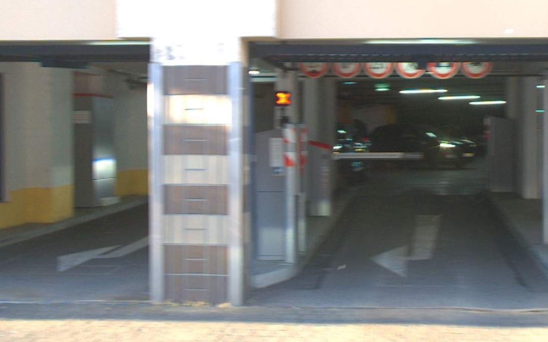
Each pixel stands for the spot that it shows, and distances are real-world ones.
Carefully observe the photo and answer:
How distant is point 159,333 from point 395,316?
1.90 m

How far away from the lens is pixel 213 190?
7.24 metres

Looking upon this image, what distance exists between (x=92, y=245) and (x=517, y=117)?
8666mm

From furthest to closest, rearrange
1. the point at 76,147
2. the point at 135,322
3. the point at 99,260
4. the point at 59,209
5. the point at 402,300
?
the point at 76,147 → the point at 59,209 → the point at 99,260 → the point at 402,300 → the point at 135,322

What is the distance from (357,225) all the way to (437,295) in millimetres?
4889

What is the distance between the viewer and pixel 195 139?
725cm

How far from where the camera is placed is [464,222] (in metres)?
12.3

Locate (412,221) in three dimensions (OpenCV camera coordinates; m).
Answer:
(2.16, 0.76, 12.57)

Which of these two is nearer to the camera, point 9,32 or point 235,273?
point 235,273

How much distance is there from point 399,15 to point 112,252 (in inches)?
204

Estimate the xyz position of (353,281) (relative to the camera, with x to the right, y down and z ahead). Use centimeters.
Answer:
(82, 108, 832)

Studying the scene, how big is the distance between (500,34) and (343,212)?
6.97 m

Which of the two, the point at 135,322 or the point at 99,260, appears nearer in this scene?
the point at 135,322

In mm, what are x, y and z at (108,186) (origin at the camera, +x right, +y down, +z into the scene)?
(-2975, 262, 15097)

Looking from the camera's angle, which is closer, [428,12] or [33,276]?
[428,12]

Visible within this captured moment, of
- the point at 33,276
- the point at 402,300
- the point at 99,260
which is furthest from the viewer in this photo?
the point at 99,260

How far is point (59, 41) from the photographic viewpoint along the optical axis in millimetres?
7587

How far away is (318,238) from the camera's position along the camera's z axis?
10.5m

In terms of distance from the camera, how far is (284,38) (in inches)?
284

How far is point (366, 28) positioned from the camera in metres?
7.11

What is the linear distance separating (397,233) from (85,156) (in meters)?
6.06

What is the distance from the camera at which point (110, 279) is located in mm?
8565

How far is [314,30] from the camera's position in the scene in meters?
7.20
